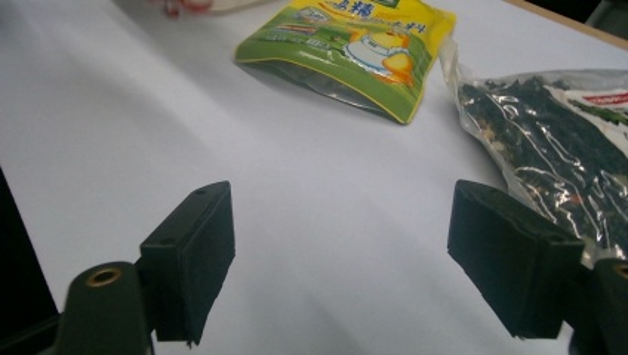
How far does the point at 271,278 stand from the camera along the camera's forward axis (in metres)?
0.150

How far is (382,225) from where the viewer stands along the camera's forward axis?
174 mm

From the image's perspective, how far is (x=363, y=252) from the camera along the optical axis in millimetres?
163

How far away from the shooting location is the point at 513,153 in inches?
7.39

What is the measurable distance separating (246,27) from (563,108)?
257mm

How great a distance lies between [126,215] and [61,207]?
0.110ft

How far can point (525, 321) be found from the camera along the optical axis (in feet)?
0.230

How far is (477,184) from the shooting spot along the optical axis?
0.095 meters

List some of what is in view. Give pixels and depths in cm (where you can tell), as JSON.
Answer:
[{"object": "yellow-green pouch", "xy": [348, 51], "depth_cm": 23.8}, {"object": "clear bag", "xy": [547, 148]}]

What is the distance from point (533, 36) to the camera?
0.336 meters

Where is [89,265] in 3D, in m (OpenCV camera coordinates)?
(-0.103, 0.041, 0.147)

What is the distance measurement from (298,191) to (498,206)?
117 mm

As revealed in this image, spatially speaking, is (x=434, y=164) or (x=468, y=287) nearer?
(x=468, y=287)

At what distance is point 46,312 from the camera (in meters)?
0.134

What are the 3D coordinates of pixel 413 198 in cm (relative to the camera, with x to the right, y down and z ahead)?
(5.8, 1.3, 18.6)

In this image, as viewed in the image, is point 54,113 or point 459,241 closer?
point 459,241

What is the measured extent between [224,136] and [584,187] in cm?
20.4

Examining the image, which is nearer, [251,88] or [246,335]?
[246,335]
